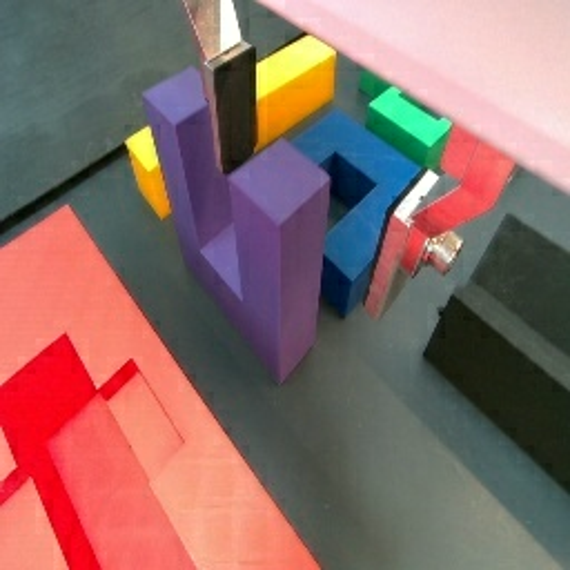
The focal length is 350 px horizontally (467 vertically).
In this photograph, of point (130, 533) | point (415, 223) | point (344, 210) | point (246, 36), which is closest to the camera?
point (415, 223)

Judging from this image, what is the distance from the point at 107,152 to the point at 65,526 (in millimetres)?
233

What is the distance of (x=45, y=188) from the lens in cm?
27.7

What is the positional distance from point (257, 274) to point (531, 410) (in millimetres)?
147

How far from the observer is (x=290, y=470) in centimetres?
18.6

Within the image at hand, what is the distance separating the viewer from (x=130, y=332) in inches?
6.38

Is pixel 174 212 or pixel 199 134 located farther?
pixel 174 212

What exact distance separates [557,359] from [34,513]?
0.902 feet

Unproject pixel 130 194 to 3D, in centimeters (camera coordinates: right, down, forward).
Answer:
(-12.3, -5.8, 28.8)

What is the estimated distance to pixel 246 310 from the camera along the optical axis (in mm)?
197

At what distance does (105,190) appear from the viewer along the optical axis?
292 mm

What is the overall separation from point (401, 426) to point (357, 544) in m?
0.055

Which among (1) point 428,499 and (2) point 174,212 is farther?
(2) point 174,212

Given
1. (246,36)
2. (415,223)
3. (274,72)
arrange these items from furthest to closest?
1. (246,36)
2. (274,72)
3. (415,223)

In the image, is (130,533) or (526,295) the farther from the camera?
(526,295)

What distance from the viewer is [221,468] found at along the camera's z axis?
0.439 feet

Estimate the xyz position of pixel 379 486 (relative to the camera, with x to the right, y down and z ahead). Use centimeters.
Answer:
(5.3, 7.8, 18.1)

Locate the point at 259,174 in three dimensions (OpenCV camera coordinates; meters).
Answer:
(-0.008, -0.035, 0.144)

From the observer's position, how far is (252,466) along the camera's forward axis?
0.612ft

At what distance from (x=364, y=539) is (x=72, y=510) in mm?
143

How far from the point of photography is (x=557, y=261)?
209 millimetres

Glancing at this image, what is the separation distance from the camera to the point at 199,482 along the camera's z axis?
13.2 cm

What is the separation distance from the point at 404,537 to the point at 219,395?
0.112 m
